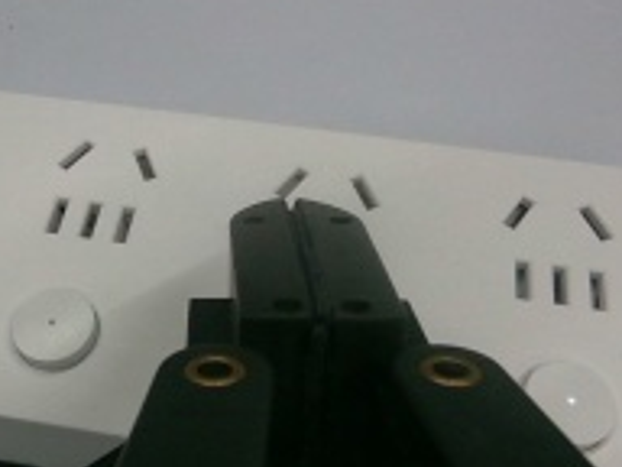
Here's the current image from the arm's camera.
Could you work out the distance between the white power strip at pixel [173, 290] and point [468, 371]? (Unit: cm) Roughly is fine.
Just about 6 centimetres.

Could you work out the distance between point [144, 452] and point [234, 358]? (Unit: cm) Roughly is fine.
Just about 2 centimetres.

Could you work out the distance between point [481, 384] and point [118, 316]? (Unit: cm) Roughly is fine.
Just about 6 centimetres.

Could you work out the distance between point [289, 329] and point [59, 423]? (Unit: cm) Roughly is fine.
Just about 5 centimetres.

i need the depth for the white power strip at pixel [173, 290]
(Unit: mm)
About 120 millimetres.

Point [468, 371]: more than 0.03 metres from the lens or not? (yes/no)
Yes.

